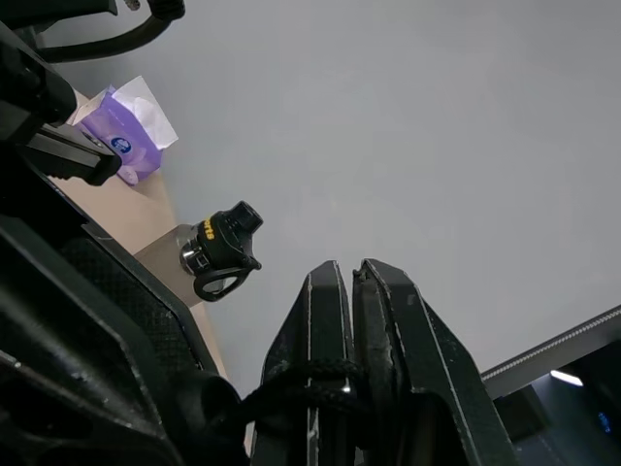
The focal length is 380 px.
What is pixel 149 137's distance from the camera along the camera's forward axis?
612mm

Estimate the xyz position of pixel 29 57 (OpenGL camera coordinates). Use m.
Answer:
(-0.058, 0.036, -0.080)

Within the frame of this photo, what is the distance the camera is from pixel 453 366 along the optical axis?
0.062 m

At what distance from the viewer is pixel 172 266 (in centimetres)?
40.0

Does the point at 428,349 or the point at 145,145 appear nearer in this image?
the point at 428,349

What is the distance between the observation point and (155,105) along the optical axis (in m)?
0.624

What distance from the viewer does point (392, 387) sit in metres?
0.062

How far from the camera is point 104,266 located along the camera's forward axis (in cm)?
7.9

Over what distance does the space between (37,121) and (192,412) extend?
7.1 centimetres

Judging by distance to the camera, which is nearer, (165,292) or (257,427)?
(257,427)

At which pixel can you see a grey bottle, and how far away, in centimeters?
(215, 248), 39.1 centimeters

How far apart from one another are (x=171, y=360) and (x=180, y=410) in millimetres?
12

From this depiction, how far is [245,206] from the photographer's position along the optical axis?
1.366 feet

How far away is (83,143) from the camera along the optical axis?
125 millimetres

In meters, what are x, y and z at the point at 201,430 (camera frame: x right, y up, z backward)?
(-0.018, -0.034, -0.065)

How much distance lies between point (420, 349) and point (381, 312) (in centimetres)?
1.2

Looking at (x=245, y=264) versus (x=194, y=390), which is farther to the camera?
(x=245, y=264)

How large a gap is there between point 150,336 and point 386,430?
4.7 cm

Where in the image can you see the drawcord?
(302, 374)
